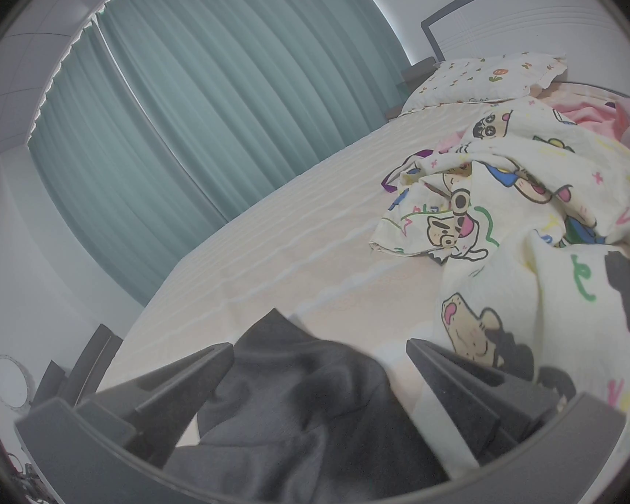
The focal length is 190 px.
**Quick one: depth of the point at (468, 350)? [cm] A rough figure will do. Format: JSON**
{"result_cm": 7}

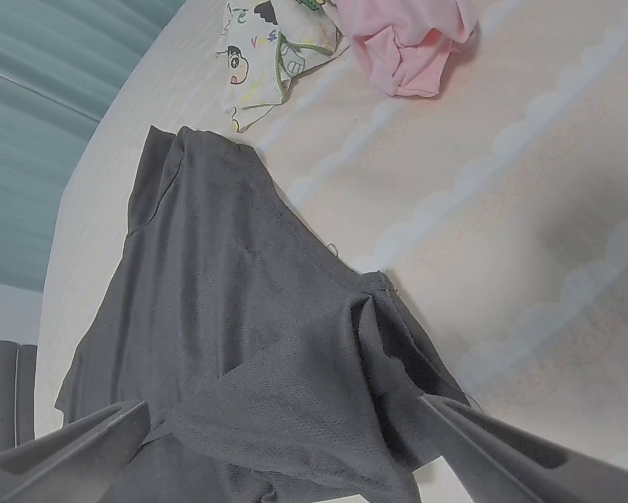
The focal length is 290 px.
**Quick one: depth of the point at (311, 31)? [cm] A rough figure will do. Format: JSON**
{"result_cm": 21}

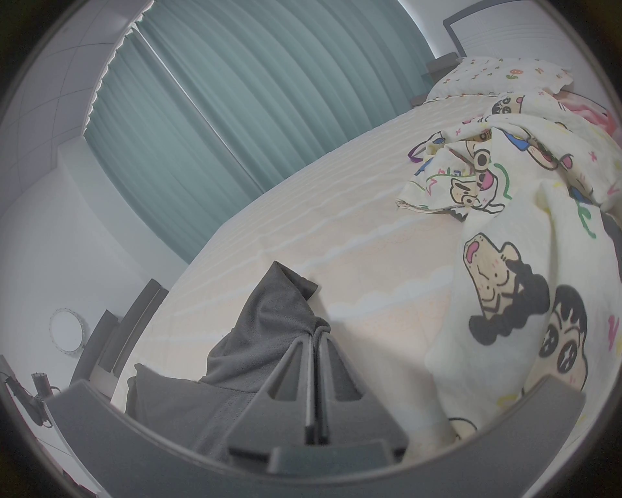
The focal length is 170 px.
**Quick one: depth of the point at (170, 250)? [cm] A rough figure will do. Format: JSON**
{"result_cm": 191}

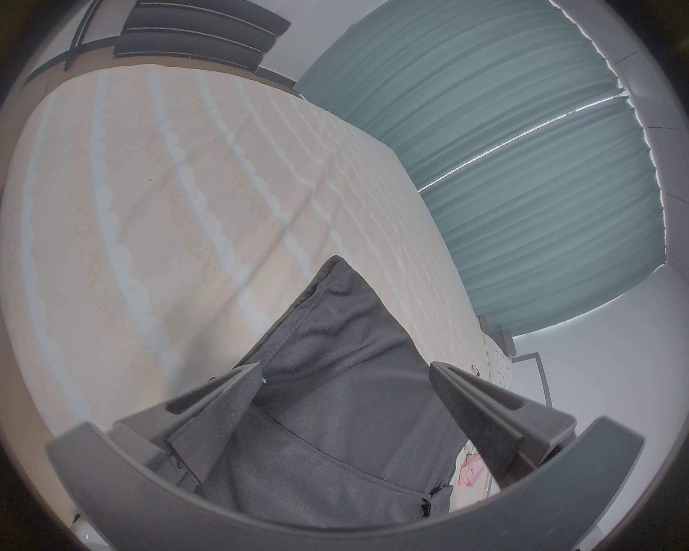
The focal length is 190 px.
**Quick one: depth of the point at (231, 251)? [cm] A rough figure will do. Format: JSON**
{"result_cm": 15}

